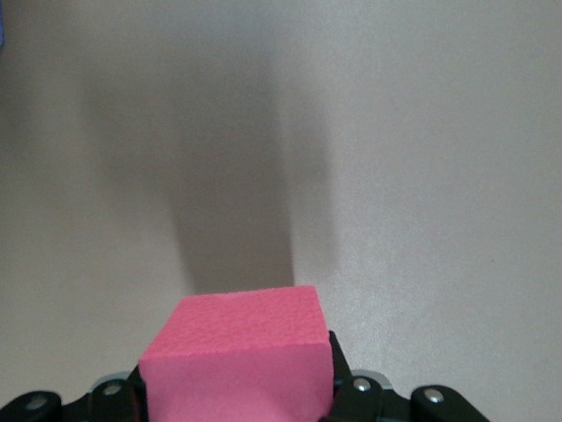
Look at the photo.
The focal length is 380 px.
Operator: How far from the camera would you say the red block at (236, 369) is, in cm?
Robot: Around 11.4 centimeters
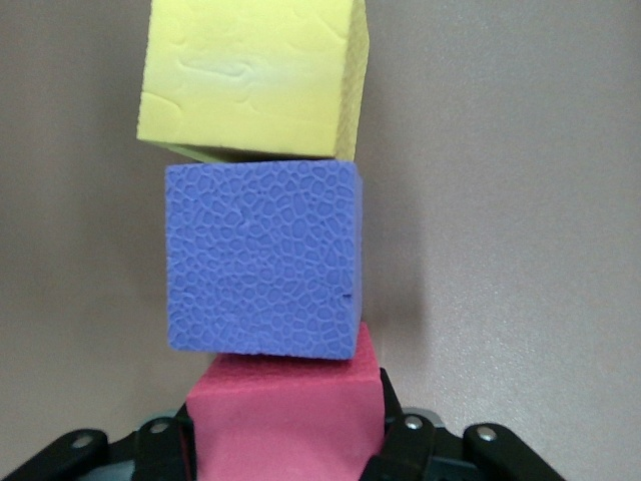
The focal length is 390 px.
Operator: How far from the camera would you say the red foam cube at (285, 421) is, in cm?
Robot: Around 11.3 centimeters
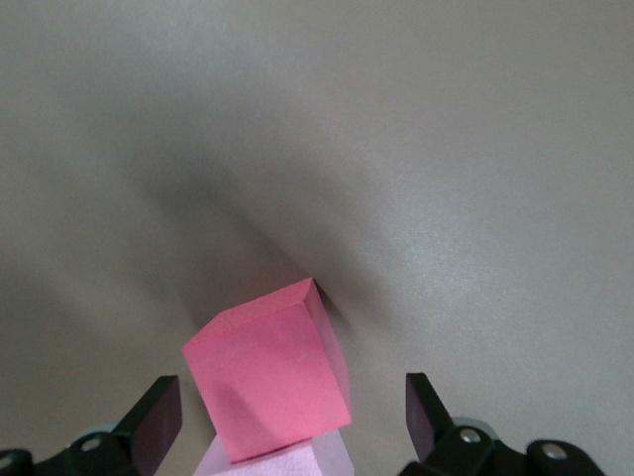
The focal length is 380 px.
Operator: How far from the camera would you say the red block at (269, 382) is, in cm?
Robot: Around 16.3 centimeters
